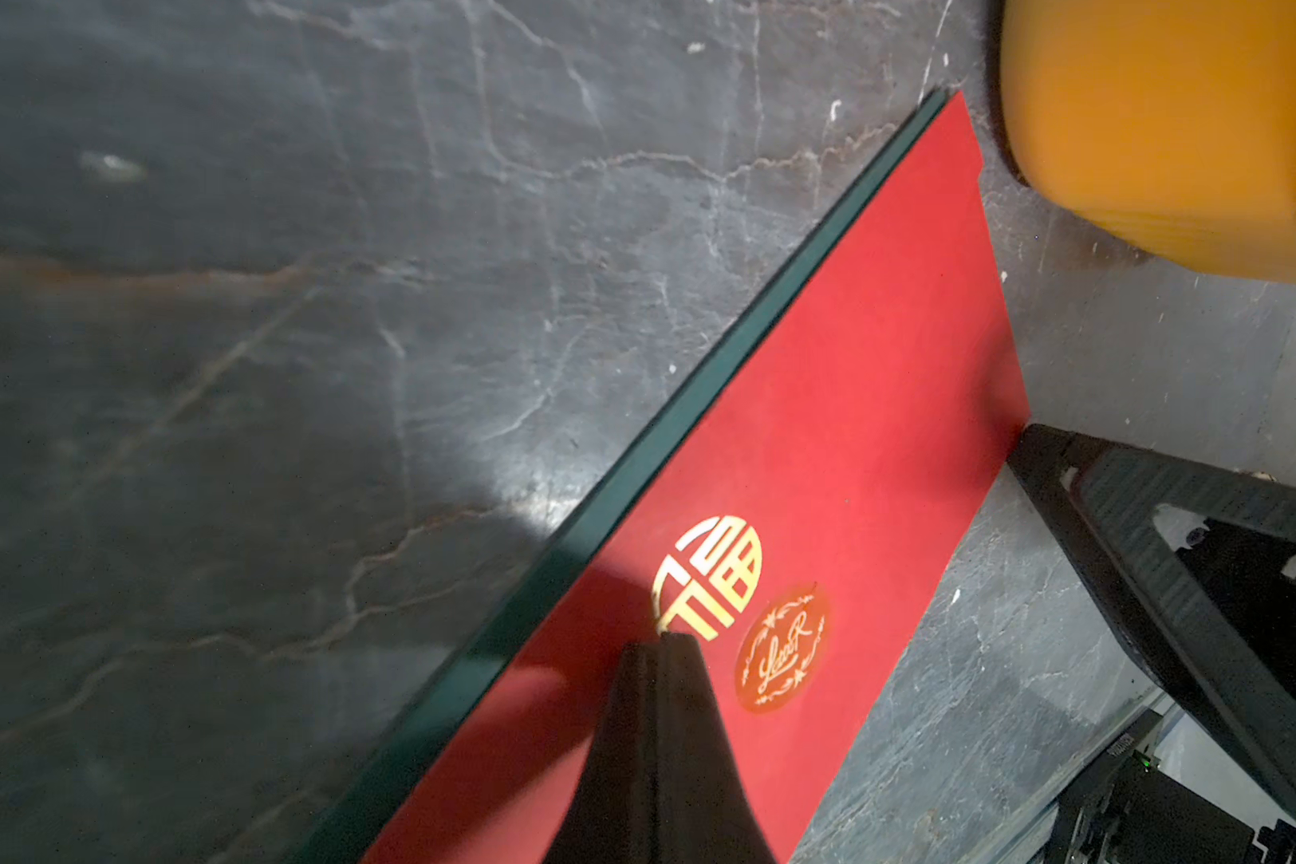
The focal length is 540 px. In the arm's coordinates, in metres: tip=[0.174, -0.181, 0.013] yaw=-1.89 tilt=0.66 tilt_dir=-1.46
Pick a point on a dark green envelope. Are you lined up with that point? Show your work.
Dark green envelope: pixel (736, 354)
Where the gripper would land if it went straight down: (644, 659)
Error right in the image ≈ 0.020 m
Error up in the image ≈ 0.052 m
Image right, in the arm's axes = (cos(yaw), sin(yaw)) = (cos(-1.89), sin(-1.89)) = (-0.314, -0.949)
Image up, in the arm's axes = (-sin(yaw), cos(yaw)) = (0.949, -0.314)
Move = error right × image right + error up × image up = 0.020 × (-0.314, -0.949) + 0.052 × (0.949, -0.314) = (0.043, -0.035) m
New position = tip + move = (0.174, -0.181) + (0.043, -0.035) = (0.217, -0.216) m
Length of the move = √(0.043² + (-0.035)²) = 0.055 m
Lined up (within 0.02 m)? 0.055 ≥ 0.02, so no
